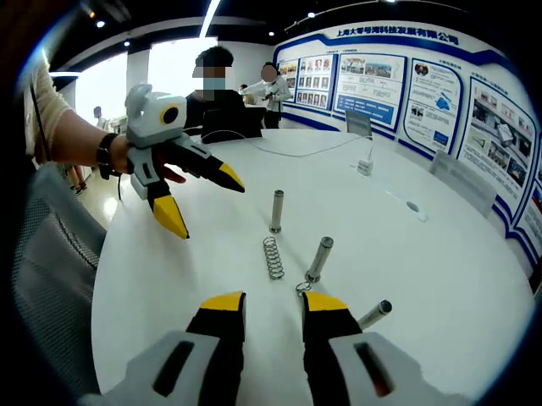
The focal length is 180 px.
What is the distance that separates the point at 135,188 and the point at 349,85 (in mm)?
2839

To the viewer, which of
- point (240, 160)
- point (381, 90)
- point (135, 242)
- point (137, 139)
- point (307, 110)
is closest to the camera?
point (137, 139)

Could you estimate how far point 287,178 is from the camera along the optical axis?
36.6 cm

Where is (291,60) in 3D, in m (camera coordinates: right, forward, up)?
(0.378, 2.856, 3.223)

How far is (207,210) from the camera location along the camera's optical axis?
0.854 ft

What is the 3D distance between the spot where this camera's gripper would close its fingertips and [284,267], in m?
0.07

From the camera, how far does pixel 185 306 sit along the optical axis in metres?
0.14

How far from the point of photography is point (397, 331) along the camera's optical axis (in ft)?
0.39

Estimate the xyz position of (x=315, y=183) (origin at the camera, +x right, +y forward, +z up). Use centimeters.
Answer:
(8.5, 36.0, 5.2)

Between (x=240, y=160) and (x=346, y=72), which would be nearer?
(x=240, y=160)

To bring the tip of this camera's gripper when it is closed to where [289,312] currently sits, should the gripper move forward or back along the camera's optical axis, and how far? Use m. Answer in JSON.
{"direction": "forward", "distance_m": 0.021}

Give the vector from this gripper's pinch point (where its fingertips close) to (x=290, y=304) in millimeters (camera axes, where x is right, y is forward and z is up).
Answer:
(12, 28, -29)

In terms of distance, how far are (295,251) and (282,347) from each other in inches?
4.50

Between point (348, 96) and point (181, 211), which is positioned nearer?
point (181, 211)

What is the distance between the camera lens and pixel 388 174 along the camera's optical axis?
1.564 feet

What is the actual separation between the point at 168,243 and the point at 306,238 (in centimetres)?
18.1

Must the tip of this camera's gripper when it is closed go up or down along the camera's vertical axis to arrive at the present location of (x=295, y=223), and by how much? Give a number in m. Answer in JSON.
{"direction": "up", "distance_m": 0.041}

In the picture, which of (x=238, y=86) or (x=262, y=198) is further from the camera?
(x=238, y=86)

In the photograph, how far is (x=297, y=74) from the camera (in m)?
2.86

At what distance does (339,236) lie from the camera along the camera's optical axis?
237 mm

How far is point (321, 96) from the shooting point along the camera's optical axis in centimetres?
255.5

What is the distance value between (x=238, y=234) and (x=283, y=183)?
16.3 cm

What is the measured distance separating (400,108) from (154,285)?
7.918 feet

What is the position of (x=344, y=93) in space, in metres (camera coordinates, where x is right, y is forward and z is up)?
(1.047, 2.115, 1.736)

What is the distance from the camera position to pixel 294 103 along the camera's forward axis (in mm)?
3266

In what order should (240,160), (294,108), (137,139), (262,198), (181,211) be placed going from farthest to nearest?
(294,108) → (240,160) → (262,198) → (181,211) → (137,139)

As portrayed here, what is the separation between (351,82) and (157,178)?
2793 millimetres
